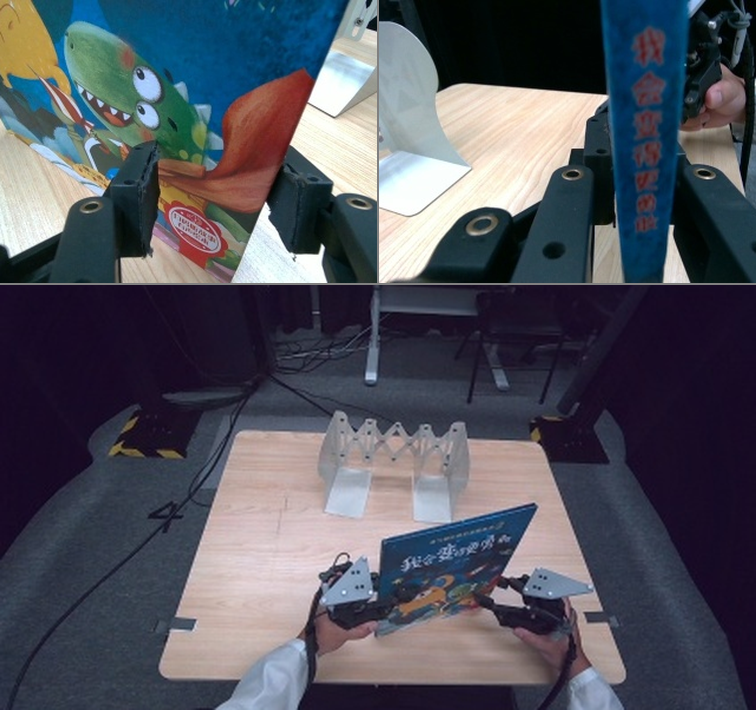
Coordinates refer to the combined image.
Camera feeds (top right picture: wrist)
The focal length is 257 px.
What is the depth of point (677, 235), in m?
0.086
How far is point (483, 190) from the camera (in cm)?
29.3
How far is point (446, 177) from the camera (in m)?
0.311
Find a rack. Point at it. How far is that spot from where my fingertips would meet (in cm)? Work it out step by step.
Where the fingertips would meet: pixel (628, 146), depth ≈ 11.2 cm
Rack: pixel (399, 171), depth ≈ 32.4 cm
Forward = object depth − fingertip depth = 32.4 − 11.2 = 21.2 cm
Right of the fingertips ≈ -27.3 cm
Down from the fingertips ≈ 3.6 cm
Distance = √(forward² + right² + down²) = √(21.2² + (-27.3)² + 3.6²) = 34.8 cm
